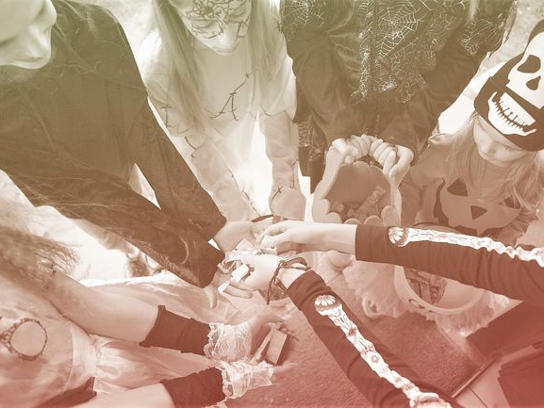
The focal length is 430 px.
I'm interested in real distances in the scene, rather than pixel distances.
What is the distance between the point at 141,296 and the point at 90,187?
324 mm

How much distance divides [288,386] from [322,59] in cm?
98

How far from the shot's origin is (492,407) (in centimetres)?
151

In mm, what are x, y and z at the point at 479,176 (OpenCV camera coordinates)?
(605, -80, 1255)

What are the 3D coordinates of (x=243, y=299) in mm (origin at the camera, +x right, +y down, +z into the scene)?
(-81, 274, 1241)

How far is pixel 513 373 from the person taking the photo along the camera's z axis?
1476mm

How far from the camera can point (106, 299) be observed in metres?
1.08

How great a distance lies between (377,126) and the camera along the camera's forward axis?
1.25 meters

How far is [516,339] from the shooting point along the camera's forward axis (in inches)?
59.1

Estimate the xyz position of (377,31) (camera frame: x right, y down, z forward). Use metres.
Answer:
(0.27, -0.44, 1.10)

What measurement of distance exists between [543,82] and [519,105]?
7 cm

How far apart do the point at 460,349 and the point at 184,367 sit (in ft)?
3.29

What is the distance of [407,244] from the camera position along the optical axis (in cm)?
101

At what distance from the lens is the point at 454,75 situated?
1168 millimetres

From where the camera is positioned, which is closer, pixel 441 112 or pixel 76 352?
pixel 76 352

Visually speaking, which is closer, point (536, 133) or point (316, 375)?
point (536, 133)

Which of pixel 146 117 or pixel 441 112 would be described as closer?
pixel 146 117

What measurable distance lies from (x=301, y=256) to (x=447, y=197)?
492 millimetres

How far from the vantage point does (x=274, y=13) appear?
40.9 inches

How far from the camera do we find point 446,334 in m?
1.53

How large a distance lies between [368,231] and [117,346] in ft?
2.30
